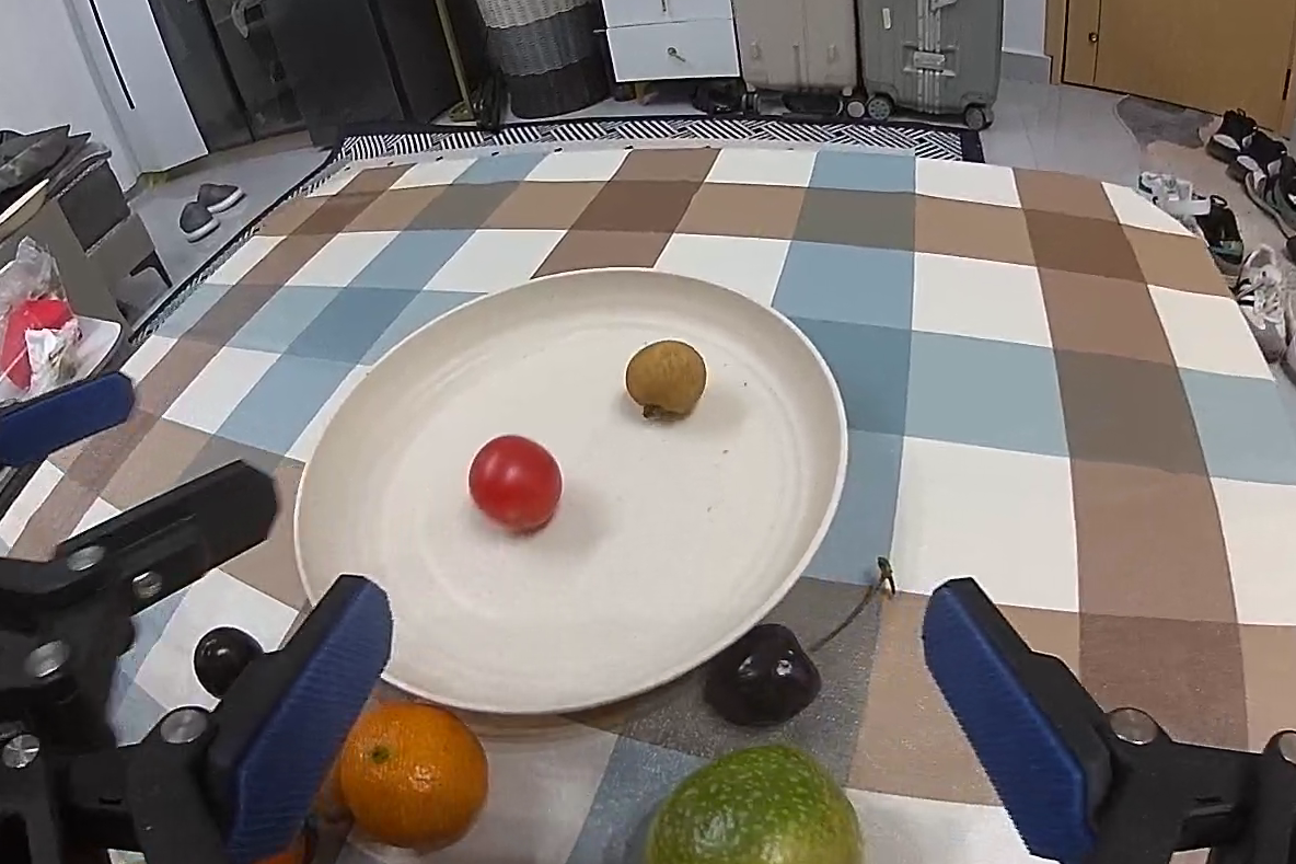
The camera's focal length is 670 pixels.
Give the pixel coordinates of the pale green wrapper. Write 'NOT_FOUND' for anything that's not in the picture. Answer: NOT_FOUND
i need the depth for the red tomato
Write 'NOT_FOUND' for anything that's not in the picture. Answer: Approximately 0.239 m.
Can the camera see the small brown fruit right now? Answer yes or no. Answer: Yes.
